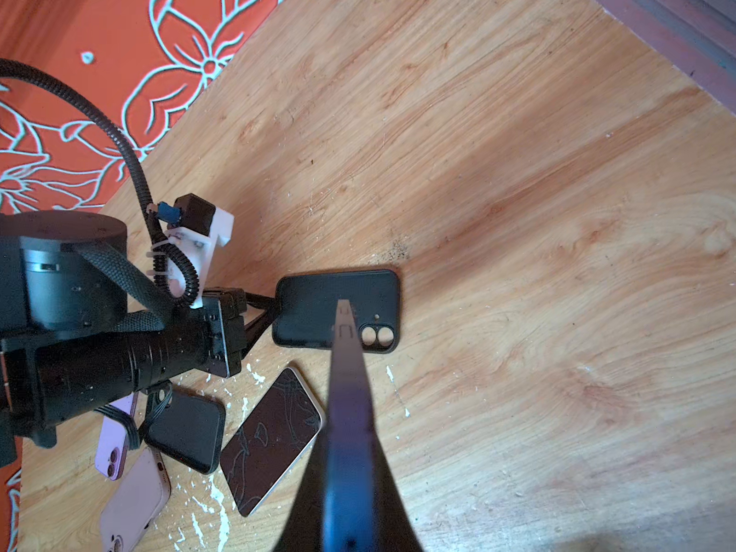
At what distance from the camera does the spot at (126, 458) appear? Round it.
44 cm.

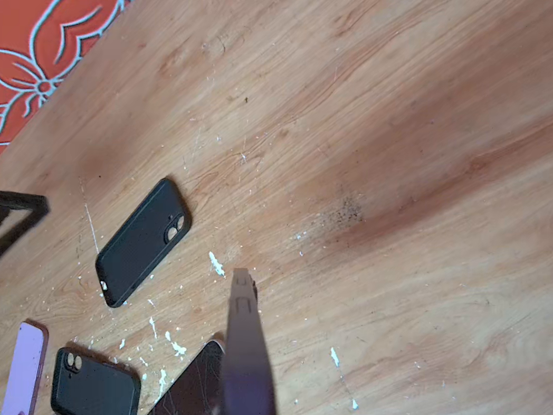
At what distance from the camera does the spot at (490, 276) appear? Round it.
24 cm.

